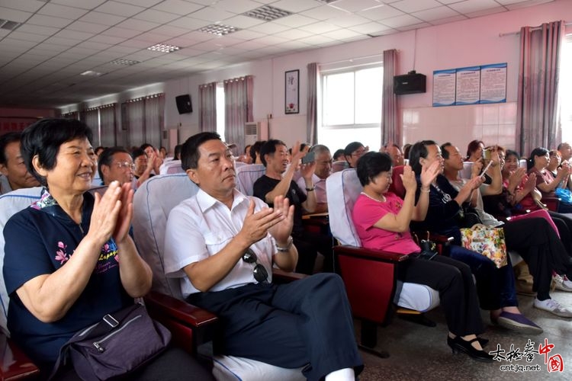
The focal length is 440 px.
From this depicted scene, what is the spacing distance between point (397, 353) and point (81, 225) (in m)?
1.83

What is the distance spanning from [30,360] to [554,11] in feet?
21.0

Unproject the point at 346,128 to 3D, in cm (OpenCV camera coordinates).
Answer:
(108, -111, 779)

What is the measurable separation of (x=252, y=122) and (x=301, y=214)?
587cm

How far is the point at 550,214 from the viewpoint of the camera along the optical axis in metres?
3.68

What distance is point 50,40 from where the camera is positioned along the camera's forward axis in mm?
6980

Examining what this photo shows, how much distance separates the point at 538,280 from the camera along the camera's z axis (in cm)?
294

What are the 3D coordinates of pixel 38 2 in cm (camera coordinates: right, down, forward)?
(-299, -227, 527)

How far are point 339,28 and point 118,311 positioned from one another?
6.00 metres

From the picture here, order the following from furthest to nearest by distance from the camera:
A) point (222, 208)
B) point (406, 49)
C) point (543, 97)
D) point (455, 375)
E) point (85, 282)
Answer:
point (406, 49), point (543, 97), point (455, 375), point (222, 208), point (85, 282)

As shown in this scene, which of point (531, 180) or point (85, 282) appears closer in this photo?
point (85, 282)

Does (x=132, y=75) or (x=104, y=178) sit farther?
(x=132, y=75)

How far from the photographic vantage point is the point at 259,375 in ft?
4.89

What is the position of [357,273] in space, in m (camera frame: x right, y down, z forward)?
(0.40, 0.46, 2.44)

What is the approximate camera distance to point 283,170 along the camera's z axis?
135 inches

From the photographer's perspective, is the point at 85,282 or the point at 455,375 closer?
the point at 85,282

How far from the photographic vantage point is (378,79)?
24.1ft

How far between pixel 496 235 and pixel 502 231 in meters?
0.05

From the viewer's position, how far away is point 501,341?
101 inches

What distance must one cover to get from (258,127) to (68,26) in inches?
152

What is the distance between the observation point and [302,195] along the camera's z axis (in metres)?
3.51

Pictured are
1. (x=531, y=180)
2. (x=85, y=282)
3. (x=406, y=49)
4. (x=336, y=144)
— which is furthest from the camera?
(x=336, y=144)

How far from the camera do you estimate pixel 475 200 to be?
3373 mm
